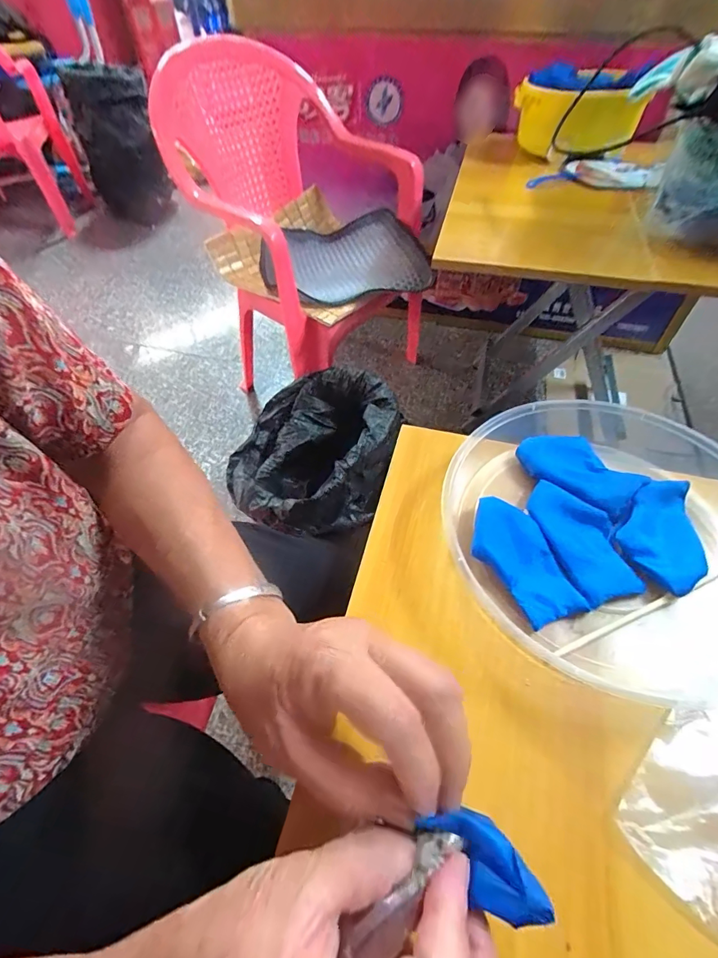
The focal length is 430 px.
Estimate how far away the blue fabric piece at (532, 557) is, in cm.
31.1
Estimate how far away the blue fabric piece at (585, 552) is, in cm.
32.2
